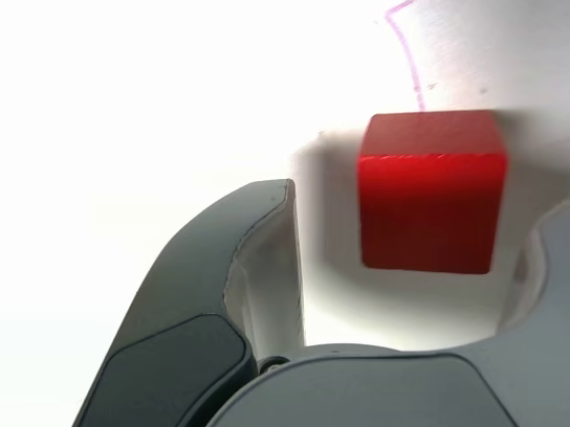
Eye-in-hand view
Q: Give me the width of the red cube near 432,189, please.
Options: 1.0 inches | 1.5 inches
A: 1.5 inches
